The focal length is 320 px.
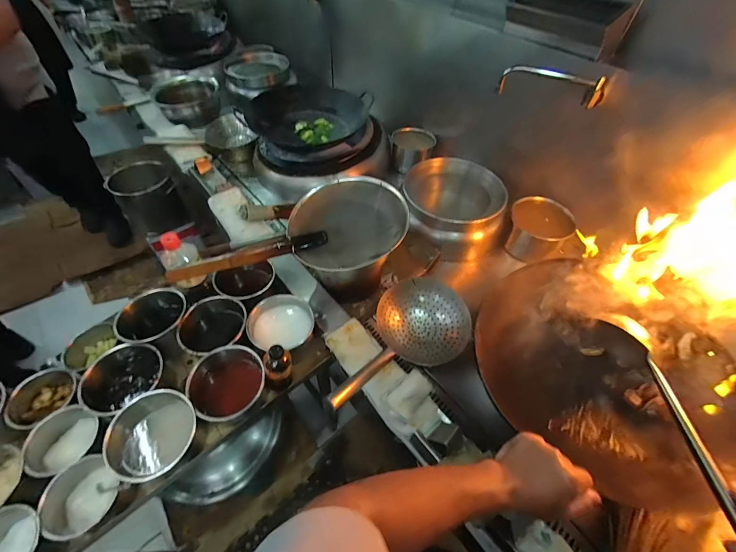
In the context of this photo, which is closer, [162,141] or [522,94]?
[522,94]

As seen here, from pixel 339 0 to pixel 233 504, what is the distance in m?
2.017

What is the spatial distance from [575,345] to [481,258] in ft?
1.403

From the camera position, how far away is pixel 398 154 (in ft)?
4.163

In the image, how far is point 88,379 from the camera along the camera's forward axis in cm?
66.5

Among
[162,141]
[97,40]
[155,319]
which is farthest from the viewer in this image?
[97,40]

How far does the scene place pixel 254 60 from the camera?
173.3cm

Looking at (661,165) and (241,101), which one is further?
(241,101)

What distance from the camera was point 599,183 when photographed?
901mm

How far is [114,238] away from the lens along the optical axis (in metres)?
2.086

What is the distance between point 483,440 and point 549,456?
341 millimetres

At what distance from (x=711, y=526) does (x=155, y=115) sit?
2147 millimetres

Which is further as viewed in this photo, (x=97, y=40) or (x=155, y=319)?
(x=97, y=40)

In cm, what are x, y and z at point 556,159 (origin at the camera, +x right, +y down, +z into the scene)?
(57.5, -35.7, 99.4)

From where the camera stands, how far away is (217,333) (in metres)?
0.805

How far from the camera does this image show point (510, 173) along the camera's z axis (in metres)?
1.171

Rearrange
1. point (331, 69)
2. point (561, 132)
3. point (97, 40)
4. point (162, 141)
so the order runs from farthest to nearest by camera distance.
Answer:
point (97, 40) → point (331, 69) → point (162, 141) → point (561, 132)

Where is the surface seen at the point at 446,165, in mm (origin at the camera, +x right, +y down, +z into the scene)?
(253, -358, 1054)

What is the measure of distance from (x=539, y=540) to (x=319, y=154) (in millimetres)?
1194

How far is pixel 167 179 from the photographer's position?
1576 millimetres

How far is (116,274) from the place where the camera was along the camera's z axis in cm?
192.4

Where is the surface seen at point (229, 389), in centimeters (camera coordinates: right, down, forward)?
(-33.5, 27.6, 78.7)

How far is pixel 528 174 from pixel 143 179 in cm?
169.4
